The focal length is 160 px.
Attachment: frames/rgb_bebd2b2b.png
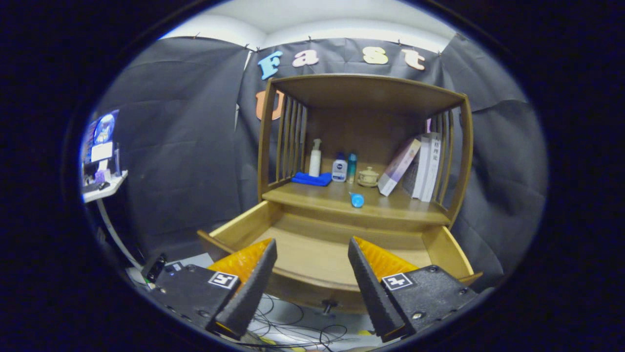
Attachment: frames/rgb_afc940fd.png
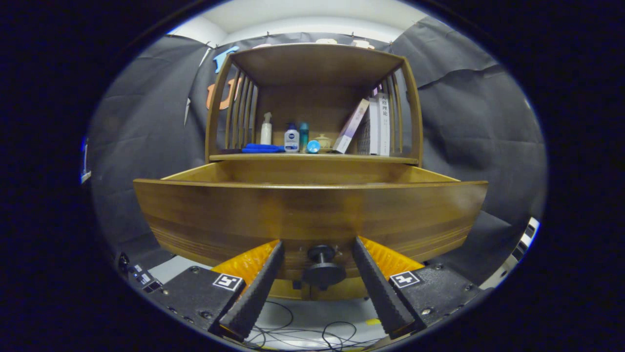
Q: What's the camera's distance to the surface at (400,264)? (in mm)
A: It's 83 millimeters away.
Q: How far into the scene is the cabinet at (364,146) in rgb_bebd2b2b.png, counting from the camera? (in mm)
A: It's 662 millimeters away.
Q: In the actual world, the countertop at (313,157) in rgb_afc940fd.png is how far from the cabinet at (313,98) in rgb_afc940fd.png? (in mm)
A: Just about 471 millimeters.
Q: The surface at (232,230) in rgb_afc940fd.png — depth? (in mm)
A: 135 millimeters, roughly.
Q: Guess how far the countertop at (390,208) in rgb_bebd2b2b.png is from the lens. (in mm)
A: The depth is 397 millimeters.
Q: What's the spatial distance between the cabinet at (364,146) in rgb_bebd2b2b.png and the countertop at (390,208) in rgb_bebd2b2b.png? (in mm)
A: Straight line: 368 millimeters.
